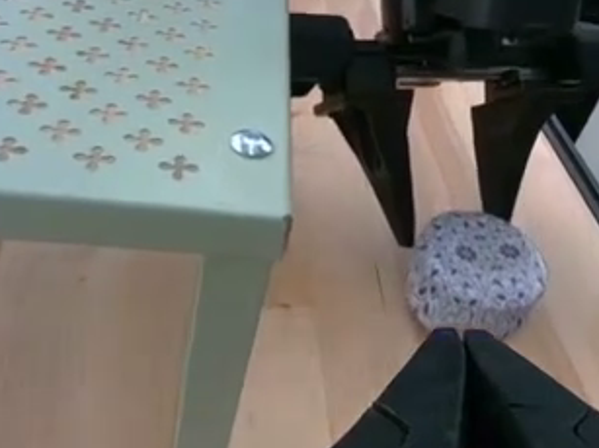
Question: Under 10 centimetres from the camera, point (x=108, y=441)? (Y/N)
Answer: N.

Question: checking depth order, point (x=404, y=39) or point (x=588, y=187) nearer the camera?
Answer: point (x=404, y=39)

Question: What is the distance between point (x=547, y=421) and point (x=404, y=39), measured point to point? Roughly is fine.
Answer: My estimate is 24 centimetres.

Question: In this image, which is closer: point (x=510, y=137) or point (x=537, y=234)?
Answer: Point (x=510, y=137) sits closer.

